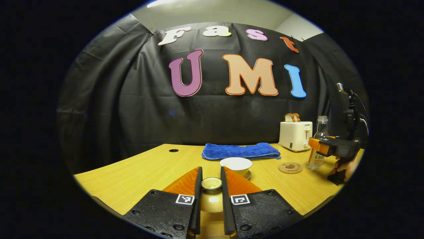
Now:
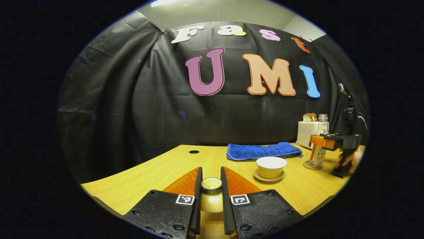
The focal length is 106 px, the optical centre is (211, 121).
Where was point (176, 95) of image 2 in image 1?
[159, 96]
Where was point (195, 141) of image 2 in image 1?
[177, 141]
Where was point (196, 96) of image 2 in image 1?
[177, 97]
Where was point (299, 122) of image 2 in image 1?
[281, 123]
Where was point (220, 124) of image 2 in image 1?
[199, 124]
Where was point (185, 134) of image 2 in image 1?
[167, 134]
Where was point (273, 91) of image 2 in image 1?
[252, 91]
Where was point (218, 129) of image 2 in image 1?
[197, 129]
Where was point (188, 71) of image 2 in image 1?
[171, 72]
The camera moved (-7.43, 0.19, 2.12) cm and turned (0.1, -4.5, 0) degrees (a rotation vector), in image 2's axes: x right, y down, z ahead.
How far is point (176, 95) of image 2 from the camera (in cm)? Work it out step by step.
In image 1: (159, 96)
Lens distortion: too large to triangulate
Depth by eye ≈ 64.0 cm
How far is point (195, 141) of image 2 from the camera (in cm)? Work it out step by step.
In image 1: (177, 141)
Lens distortion: small
Without the rotation = (177, 141) rotated by (-0.1, 4.5, 0) degrees = (186, 141)
Shift in x = 186 - 195 = -9 px, too small to triangulate
Depth by eye ≈ 67.1 cm
